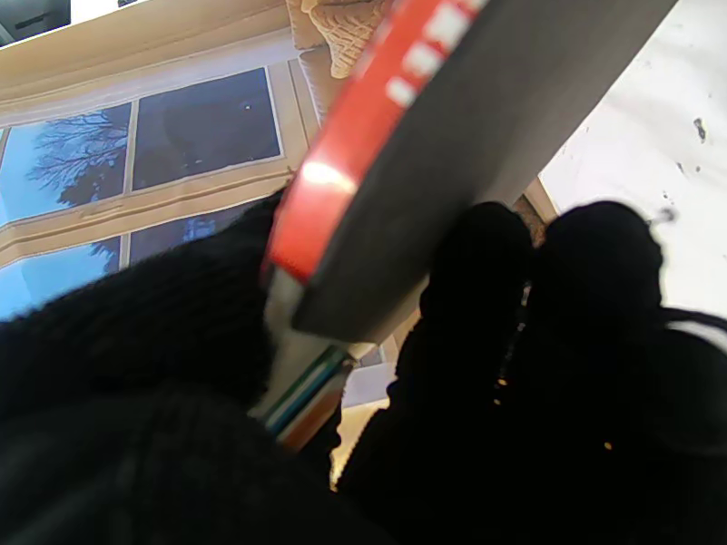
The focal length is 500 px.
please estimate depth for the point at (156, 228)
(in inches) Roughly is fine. 25 inches.
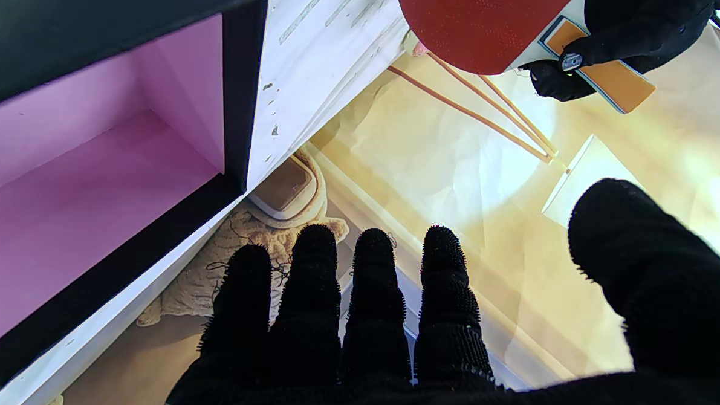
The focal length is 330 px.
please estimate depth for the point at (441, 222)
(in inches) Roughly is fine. 23 inches.
